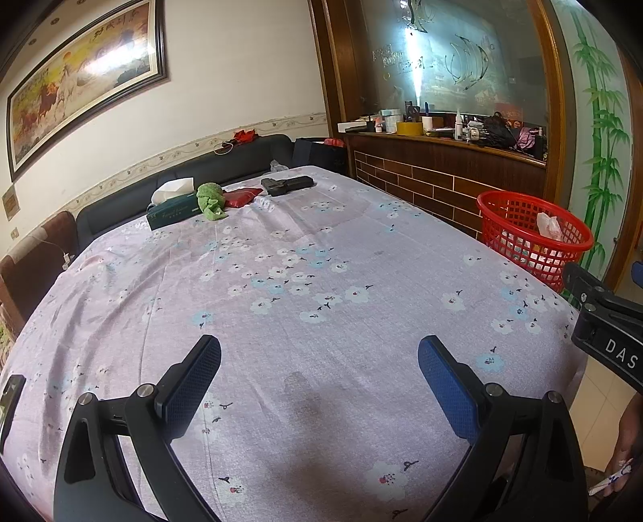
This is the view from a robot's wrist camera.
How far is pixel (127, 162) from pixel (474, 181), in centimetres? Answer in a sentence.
The actual distance between pixel (127, 162) and pixel (474, 181) is close to 212.3 cm.
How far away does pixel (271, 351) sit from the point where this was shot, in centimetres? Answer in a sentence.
The camera is separated from pixel (271, 351) by 19.2 cm.
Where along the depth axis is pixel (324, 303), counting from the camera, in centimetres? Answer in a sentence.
The camera is separated from pixel (324, 303) by 23.5 cm.
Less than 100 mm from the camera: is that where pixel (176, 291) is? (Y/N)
N
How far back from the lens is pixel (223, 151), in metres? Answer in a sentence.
Measured from the camera, pixel (223, 151) is 1.463 m away.
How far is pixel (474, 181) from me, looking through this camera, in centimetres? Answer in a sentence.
From the viewpoint of this photo, pixel (474, 181) is 62.0 cm away.
